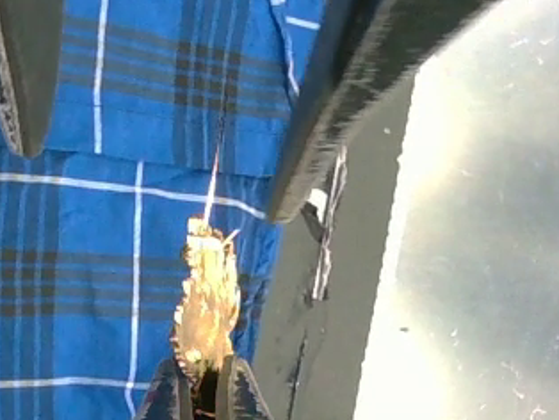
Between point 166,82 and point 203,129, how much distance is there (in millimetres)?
32

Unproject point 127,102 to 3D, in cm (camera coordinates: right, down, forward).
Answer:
(-7.9, -5.6, 36.5)

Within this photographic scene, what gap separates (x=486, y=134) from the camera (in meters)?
0.525

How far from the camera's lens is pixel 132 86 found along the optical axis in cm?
36.7

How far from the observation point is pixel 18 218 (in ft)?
1.099

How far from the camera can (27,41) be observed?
12.5 cm

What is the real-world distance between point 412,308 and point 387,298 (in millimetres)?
26

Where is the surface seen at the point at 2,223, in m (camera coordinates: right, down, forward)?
(-0.135, 0.006, 0.331)

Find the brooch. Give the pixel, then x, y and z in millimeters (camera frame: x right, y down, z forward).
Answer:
(209,314), at (-14, 21, 136)

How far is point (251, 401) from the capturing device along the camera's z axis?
118 mm

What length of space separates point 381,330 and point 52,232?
0.239 m

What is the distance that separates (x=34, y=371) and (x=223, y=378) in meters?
0.248

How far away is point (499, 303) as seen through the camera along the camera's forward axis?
1.792ft

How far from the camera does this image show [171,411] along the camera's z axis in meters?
0.109

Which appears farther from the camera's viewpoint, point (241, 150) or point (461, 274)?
point (461, 274)

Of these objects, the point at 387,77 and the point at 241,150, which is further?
the point at 241,150

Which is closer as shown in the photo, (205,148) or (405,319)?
(205,148)

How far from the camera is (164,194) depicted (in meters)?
0.378
